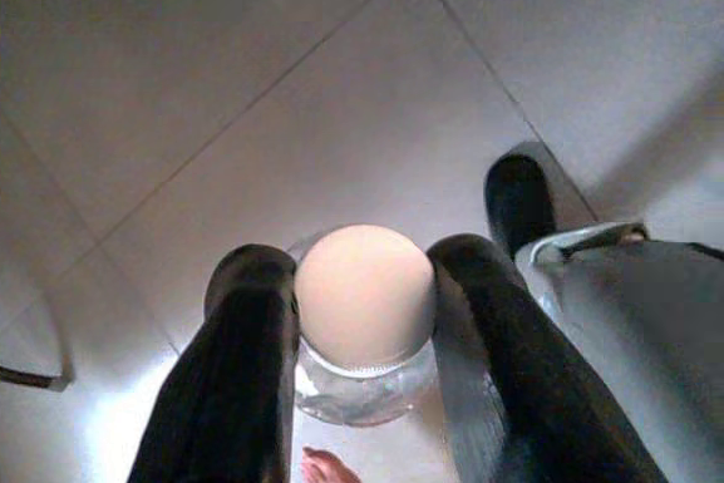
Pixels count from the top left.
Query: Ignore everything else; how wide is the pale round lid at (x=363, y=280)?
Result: Around 1 in, I'd say.
